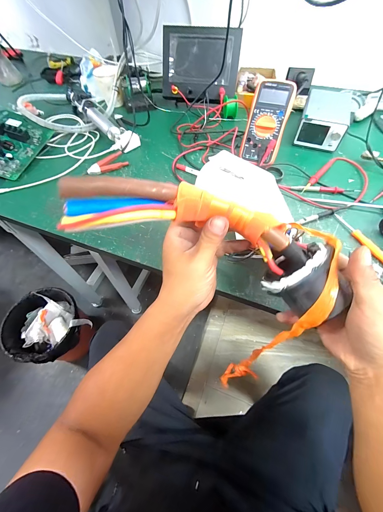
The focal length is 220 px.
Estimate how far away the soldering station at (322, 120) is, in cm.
53.3
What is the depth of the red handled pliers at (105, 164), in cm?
49.8
